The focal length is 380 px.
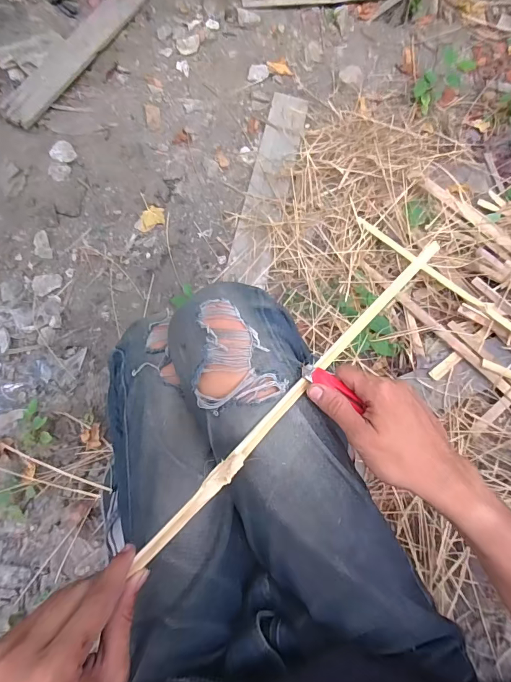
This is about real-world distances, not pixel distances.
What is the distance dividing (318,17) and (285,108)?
37.1 centimetres

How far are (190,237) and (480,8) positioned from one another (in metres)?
1.220

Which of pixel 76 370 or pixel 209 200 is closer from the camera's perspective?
pixel 76 370

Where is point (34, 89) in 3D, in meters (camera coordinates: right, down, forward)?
(-0.589, -0.672, 1.005)

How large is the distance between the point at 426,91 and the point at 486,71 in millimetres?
294

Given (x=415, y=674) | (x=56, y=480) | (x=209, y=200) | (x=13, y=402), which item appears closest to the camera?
(x=415, y=674)

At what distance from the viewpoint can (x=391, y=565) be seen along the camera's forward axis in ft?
1.221

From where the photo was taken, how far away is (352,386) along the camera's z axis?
0.361 m

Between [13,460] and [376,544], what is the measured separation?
29.02 inches

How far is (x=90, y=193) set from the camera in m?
0.998

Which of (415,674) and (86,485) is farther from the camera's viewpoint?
(86,485)

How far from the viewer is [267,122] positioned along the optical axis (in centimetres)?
108.2

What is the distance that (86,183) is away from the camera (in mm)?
1000

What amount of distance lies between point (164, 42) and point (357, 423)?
1.266m

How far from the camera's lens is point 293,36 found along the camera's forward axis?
1.143 m

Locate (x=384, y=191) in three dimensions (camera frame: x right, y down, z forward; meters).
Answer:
(0.330, -0.385, 0.956)

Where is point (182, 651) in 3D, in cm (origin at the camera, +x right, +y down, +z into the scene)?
(-7.0, 30.1, 37.8)

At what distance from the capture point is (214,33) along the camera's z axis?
1118mm

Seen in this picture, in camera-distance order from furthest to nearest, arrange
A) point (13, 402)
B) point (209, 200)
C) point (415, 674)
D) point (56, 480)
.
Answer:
point (209, 200)
point (13, 402)
point (56, 480)
point (415, 674)

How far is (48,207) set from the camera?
98.3 cm

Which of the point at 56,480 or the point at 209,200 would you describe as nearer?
the point at 56,480

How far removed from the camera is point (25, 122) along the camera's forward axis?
980 mm

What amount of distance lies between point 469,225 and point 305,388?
29.65 inches
